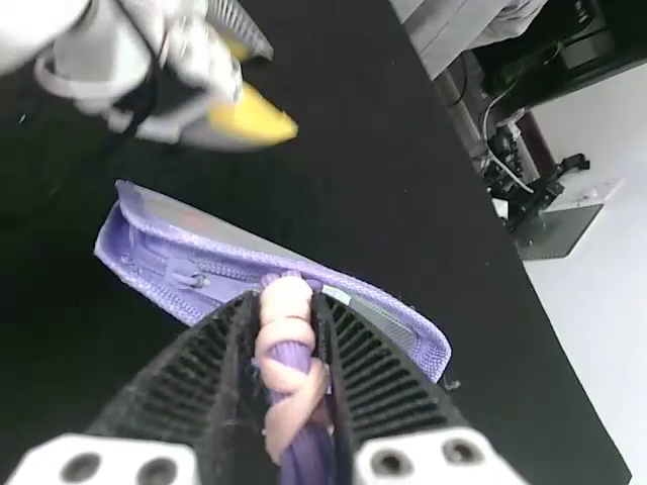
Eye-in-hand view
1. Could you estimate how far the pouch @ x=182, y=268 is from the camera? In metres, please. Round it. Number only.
0.17
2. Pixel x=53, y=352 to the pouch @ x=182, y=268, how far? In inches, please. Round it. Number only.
7
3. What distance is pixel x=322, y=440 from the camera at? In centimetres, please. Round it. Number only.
11
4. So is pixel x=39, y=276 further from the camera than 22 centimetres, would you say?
Yes.
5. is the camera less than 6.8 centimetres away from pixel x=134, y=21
No.
